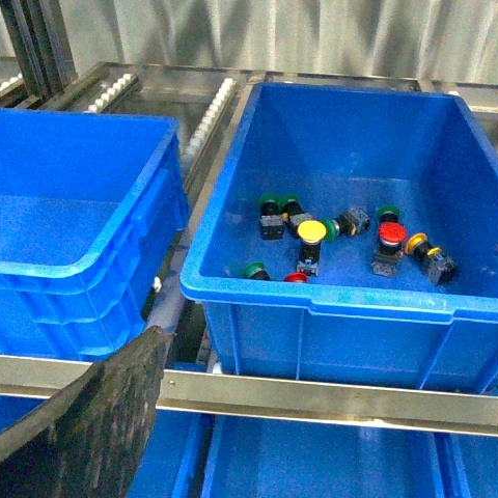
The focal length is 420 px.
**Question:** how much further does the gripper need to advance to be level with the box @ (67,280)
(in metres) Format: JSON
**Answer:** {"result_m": 0.229}

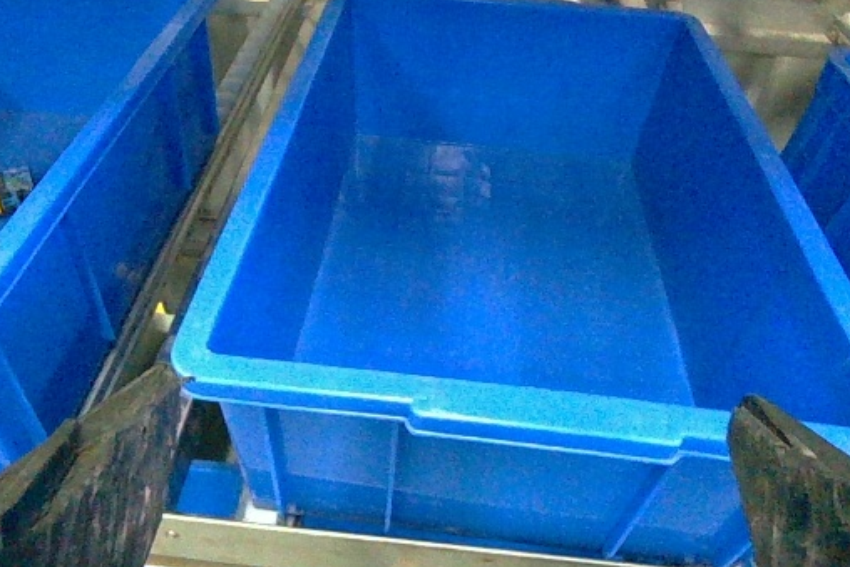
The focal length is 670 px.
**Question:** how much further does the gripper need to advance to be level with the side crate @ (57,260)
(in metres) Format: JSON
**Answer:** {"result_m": 0.284}

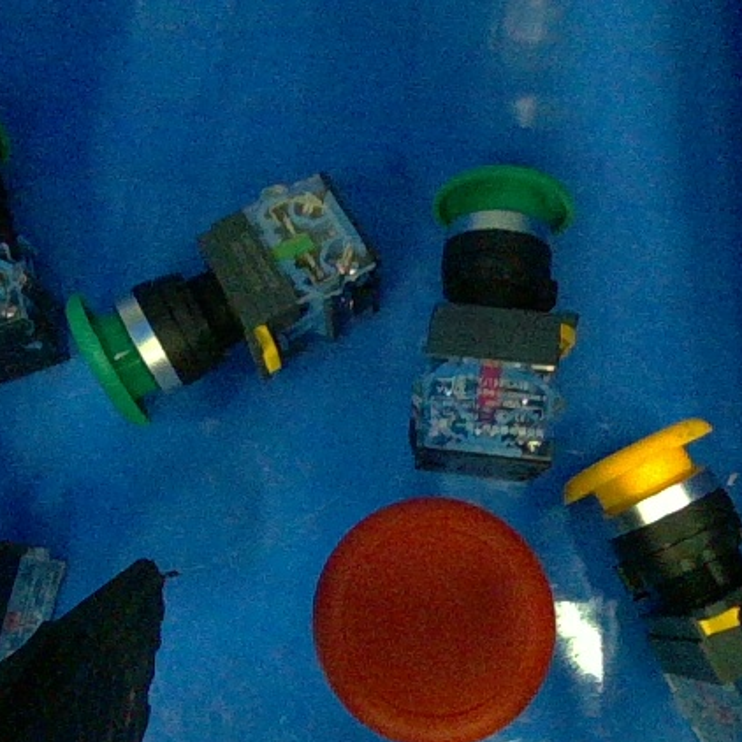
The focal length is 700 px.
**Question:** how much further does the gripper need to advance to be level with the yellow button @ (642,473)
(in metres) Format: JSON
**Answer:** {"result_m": 0.056}

